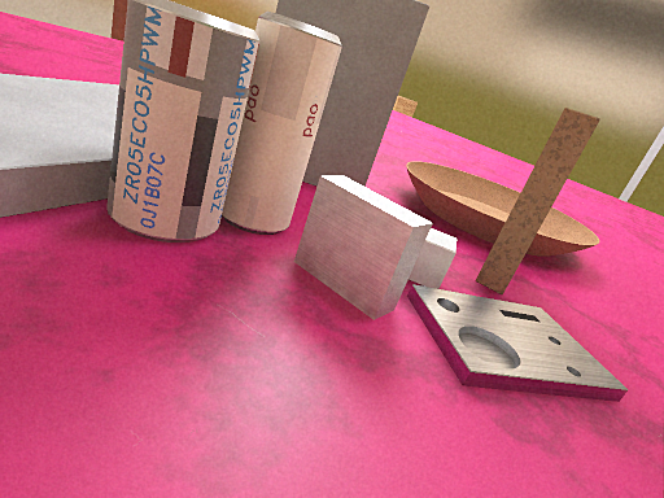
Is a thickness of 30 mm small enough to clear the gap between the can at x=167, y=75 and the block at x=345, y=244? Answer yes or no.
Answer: yes
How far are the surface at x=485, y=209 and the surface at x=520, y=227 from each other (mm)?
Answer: 276
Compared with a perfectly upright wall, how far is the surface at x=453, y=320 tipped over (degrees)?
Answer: 90
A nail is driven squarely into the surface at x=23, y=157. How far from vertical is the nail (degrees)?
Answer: 0
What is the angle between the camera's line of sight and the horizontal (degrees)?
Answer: 23
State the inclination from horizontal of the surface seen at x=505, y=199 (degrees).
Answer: 44
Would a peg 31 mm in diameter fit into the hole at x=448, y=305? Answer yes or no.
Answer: no
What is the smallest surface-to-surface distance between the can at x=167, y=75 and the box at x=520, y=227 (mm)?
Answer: 203
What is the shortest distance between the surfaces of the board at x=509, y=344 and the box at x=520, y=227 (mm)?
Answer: 27
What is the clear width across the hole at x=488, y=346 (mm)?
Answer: 36
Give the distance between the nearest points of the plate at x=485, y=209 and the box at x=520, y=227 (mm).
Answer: 10
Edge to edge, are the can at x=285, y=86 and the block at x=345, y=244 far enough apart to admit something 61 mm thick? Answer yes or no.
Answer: no
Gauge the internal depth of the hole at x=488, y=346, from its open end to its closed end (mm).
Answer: 5
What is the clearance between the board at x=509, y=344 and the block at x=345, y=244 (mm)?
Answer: 16
